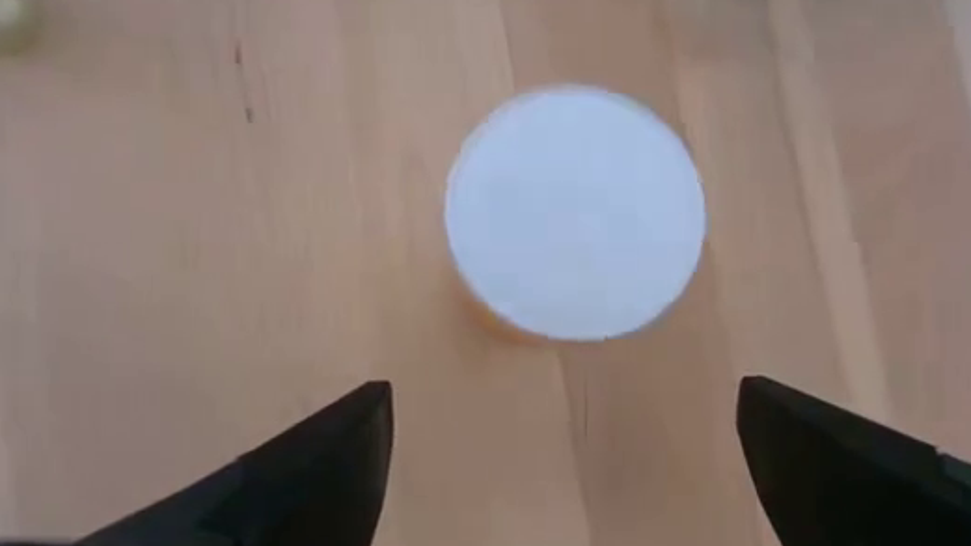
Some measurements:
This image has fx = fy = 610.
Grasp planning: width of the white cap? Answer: Roughly 1.7 inches.
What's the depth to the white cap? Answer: Roughly 3.9 inches.
